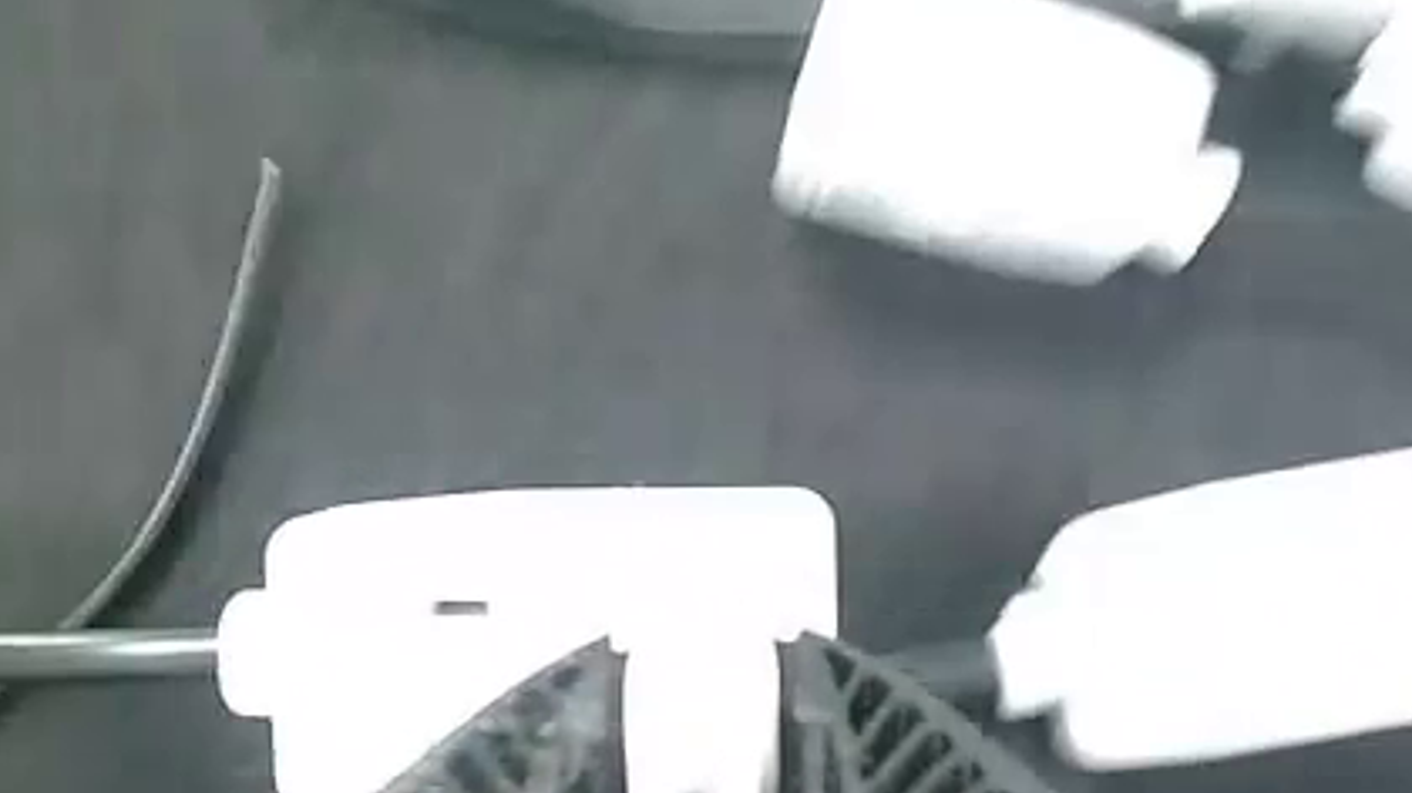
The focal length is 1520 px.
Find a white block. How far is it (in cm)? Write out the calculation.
Position in the image: (1259, 603)
Opposite edges: (1211, 481), (1259, 749)
Size in the image = sqrt((1259 - 1211)^2 + (749 - 481)^2) = 272 px
Physical size: about 3.4 cm
Depth = focal length * physical size / size in the image = 1520 * 3.4 / 272 = 19.0 cm
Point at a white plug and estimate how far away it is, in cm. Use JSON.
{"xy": [489, 619], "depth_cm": 13.6}
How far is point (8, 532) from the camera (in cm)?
20.6
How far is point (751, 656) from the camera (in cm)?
12.8
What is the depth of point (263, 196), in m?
0.213
